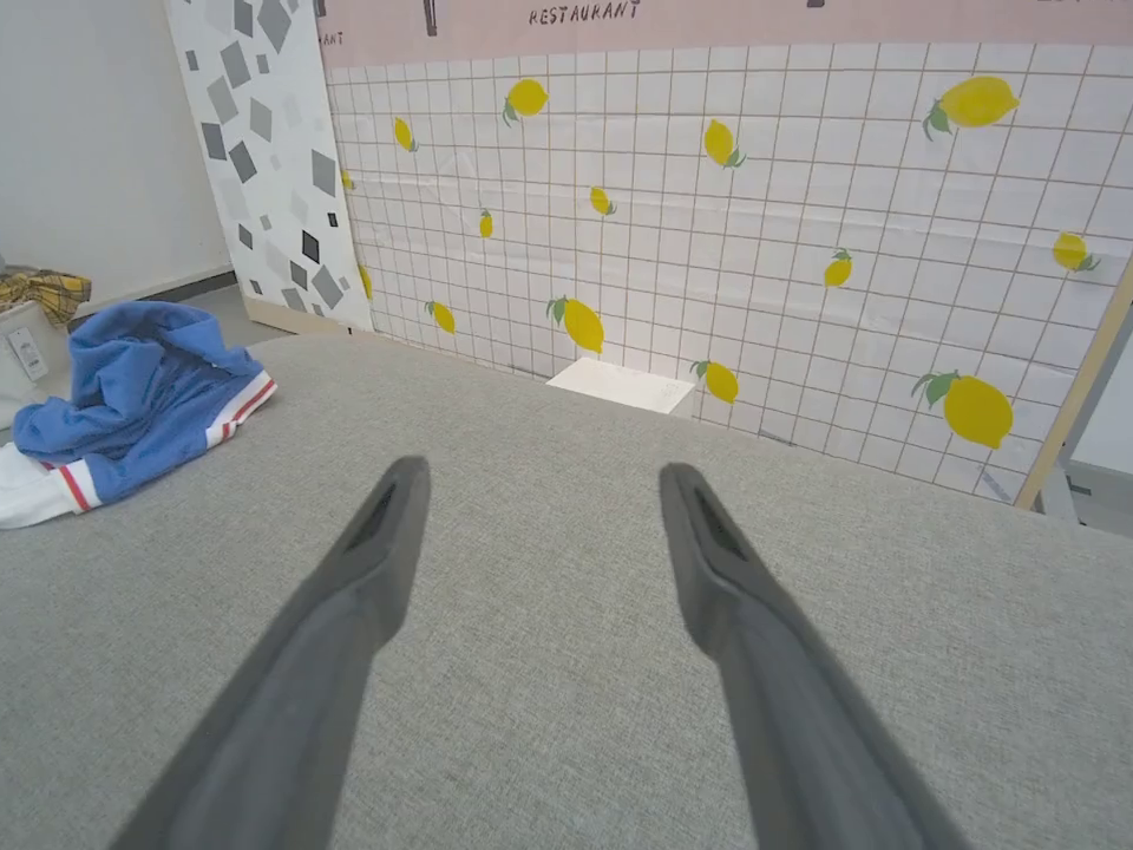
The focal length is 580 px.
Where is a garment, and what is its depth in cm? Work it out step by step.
Location: (169, 387)
Edge pixels: (61, 472), (216, 321)
Apparent size = √((216 - 61)² + (472 - 321)²) = 216 px
True size ≈ 14.5 cm
Distance = focal length · true size / apparent size = 580 · 14.5 / 216 = 38.9 cm
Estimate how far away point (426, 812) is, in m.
0.210
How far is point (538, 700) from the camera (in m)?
0.243
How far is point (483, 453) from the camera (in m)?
0.405
